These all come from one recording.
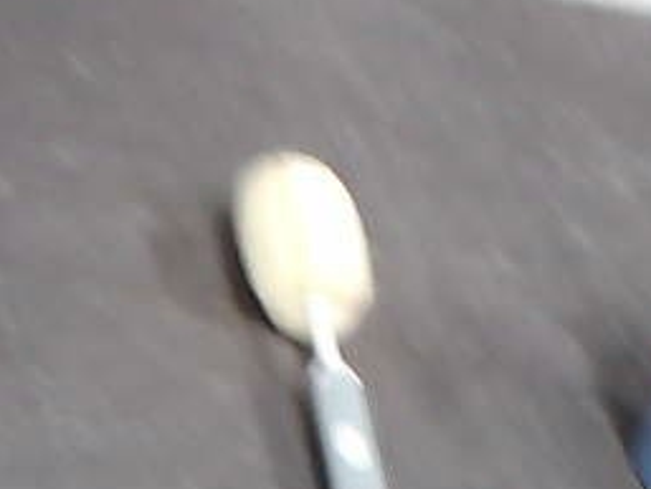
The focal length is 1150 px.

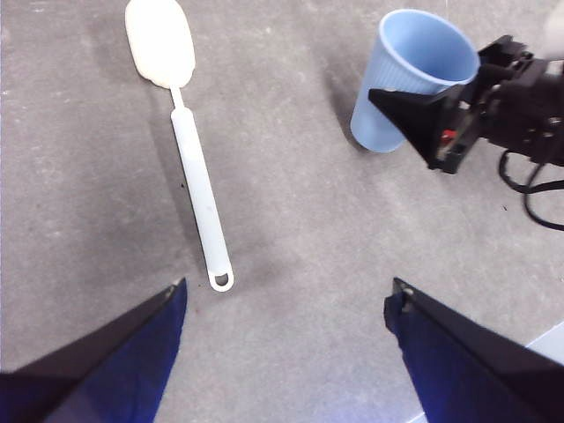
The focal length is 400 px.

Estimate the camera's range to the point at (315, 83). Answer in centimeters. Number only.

44.4

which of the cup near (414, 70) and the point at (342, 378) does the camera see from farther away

cup near (414, 70)

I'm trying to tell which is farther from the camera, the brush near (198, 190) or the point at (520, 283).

point at (520, 283)

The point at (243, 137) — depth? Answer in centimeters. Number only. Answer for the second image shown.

39.1

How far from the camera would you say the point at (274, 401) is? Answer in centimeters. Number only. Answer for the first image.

45.4

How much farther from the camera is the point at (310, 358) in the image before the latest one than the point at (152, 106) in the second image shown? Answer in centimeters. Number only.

10.7

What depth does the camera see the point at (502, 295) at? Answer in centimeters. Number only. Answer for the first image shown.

57.3

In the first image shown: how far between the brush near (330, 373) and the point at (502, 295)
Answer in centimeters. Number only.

15.2

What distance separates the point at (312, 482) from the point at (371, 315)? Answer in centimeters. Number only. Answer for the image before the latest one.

11.7

